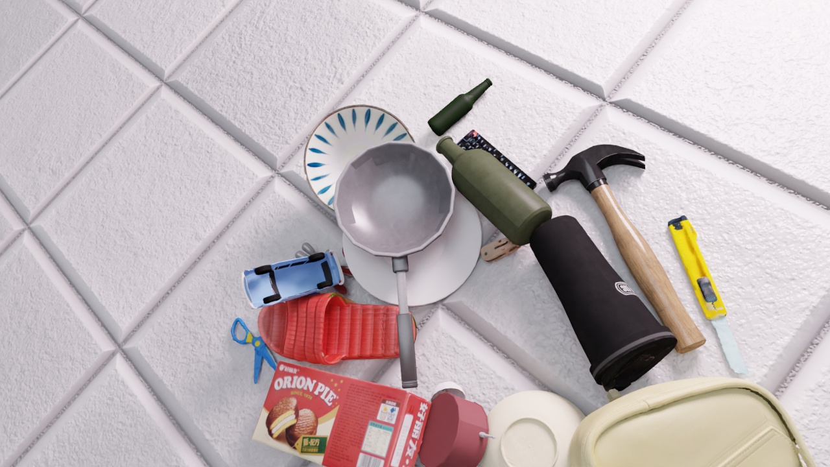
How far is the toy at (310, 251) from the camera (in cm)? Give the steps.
Edge pixels: (296, 251), (346, 294)
Real size parallel to the image plane ≈ 10.3 cm
Size in the image = √((346 − 296)² + (294 − 251)²) = 66 px
Focal length ≈ 600 px
Depth = focal length × real size / size in the image = 600 × 10.3 / 66 = 93.6 cm
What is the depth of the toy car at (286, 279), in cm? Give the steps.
Edge pixels: (245, 292), (340, 266)
Real size parallel to the image plane ≈ 14.4 cm
Size in the image = √((340 − 245)² + (292 − 266)²) = 98 px
Depth = focal length × real size / size in the image = 600 × 14.4 / 98 = 88.2 cm
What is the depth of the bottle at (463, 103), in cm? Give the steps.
Edge pixels: (432, 130), (491, 81)
Real size parallel to the image plane ≈ 12.6 cm
Size in the image = √((491 − 432)² + (130 − 81)²) = 77 px
Depth = focal length × real size / size in the image = 600 × 12.6 / 77 = 98.2 cm
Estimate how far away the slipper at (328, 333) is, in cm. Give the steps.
Edge pixels: (258, 330), (397, 323)
Real size parallel to the image plane ≈ 20.2 cm
Size in the image = √((397 − 258)² + (330 − 323)²) = 139 px
Depth = focal length × real size / size in the image = 600 × 20.2 / 139 = 87.2 cm
